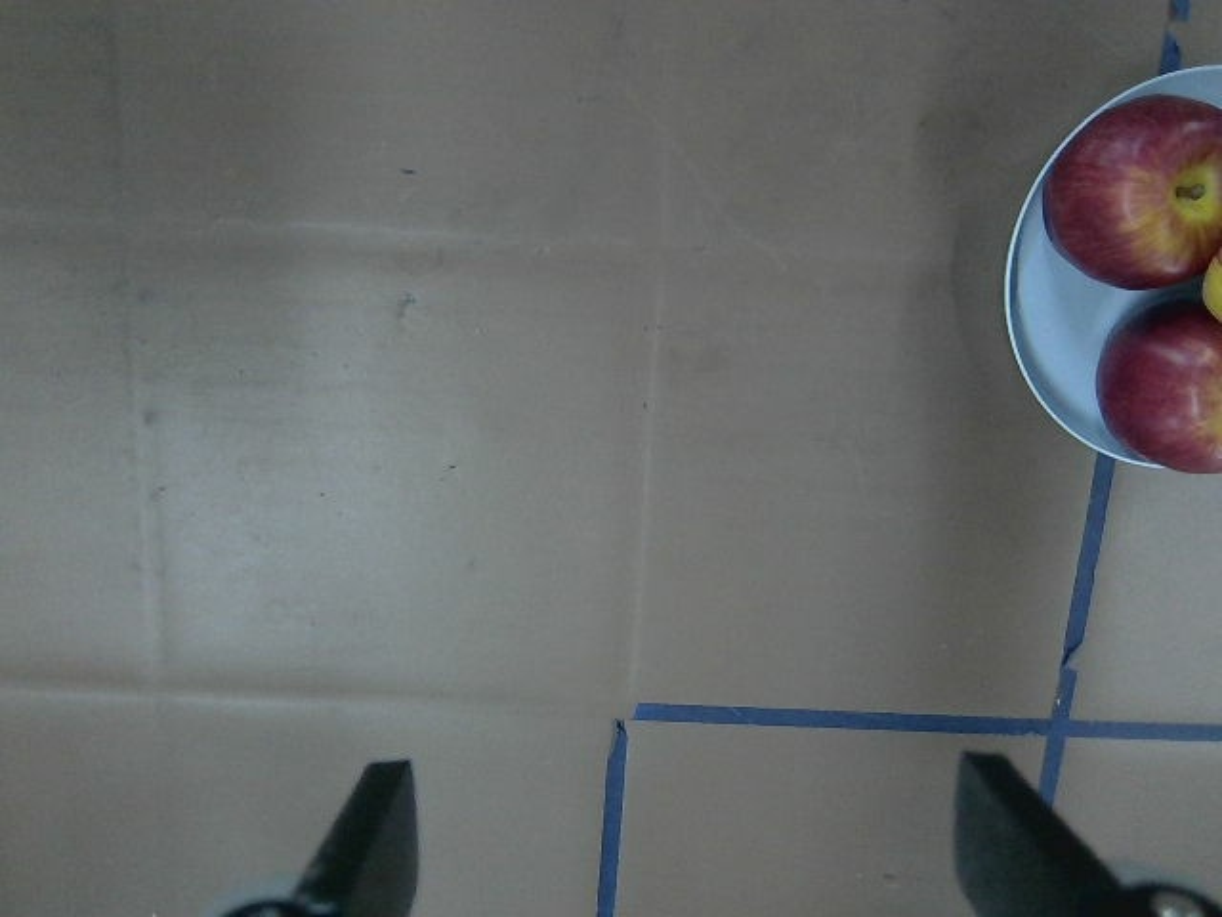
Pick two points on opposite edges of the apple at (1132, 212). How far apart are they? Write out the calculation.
Real size: about 7.7 cm
Edge pixels: (1132, 100), (1132, 289)
Size in pixels = 289 - 100 = 189 px
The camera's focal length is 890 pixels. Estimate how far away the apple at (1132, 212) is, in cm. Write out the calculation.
Depth = focal length * real size / size in pixels = 890 * 7.7 / 189 = 36.3 cm
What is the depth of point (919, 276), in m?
0.426
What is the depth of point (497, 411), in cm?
43.6
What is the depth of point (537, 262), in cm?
42.2
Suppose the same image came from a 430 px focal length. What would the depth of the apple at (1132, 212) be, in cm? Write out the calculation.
Depth = focal length * real size / size in pixels = 430 * 7.7 / 189 = 17.5 cm
